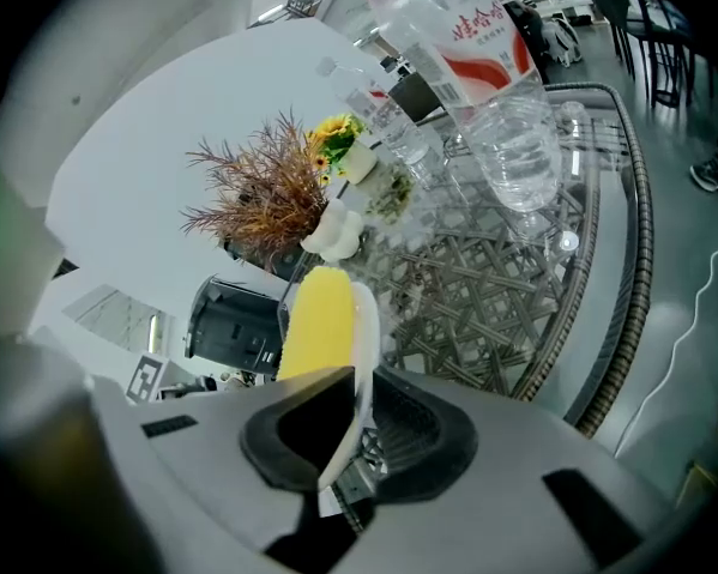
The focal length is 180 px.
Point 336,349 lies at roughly 11.8 cm from the camera.
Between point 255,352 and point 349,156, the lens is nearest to point 349,156.
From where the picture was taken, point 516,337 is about 10.9 cm away.
